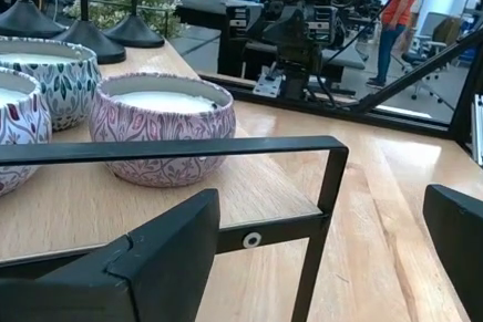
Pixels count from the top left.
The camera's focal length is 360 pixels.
the bowls @ column 161, row 123 left or right of hand: left
end effector approach distance the bowls @ column 161, row 123: 3.1 cm
Own-frame vertical fingertip shift toward the bowls @ column 161, row 123: up
